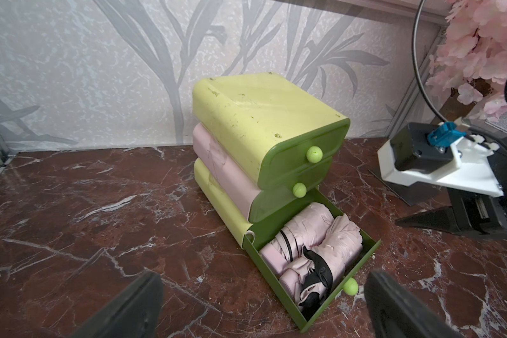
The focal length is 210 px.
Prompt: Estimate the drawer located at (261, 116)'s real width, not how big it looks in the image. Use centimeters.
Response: 20.1 cm

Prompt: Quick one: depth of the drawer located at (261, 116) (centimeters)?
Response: 29.8 cm

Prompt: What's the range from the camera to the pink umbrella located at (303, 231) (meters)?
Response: 0.379 m

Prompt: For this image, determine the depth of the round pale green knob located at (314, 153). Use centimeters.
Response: 31.1 cm

